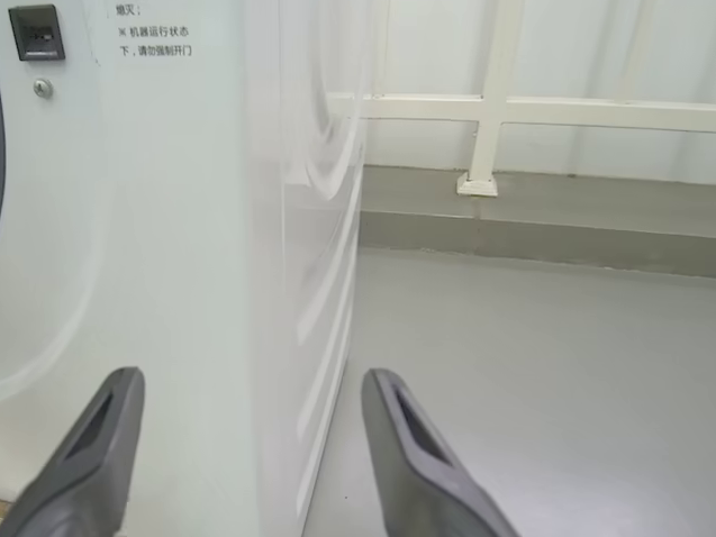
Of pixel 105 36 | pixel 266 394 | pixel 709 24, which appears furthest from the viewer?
pixel 709 24

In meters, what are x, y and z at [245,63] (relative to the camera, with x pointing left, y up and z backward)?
(0.040, 0.074, -0.196)

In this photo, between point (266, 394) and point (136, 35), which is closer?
point (136, 35)

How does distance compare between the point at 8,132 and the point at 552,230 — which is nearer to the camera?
the point at 8,132

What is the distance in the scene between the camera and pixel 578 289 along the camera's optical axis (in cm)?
96.1

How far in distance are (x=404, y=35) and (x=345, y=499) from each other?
75.6 centimetres

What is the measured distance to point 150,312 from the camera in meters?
0.254

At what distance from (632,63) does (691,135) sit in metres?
0.192

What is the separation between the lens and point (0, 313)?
29.3 centimetres

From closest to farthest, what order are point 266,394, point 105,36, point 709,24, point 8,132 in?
point 105,36 → point 8,132 → point 266,394 → point 709,24

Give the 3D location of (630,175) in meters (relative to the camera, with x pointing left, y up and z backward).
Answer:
(-0.483, 0.167, -1.138)

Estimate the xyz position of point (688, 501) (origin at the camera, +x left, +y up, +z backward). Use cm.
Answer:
(-32.5, -23.4, -61.6)

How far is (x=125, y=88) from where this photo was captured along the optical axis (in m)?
0.200

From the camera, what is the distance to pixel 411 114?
0.981 metres

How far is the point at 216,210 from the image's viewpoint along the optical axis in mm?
222

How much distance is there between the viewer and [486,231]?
99.3 centimetres

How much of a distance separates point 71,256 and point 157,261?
6.2cm

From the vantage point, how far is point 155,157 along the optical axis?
0.213 m

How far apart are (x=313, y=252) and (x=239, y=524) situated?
179 millimetres

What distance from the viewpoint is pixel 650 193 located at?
3.603 ft

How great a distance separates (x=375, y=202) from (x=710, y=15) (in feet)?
1.879

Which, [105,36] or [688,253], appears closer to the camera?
[105,36]

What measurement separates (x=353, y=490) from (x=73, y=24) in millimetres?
506
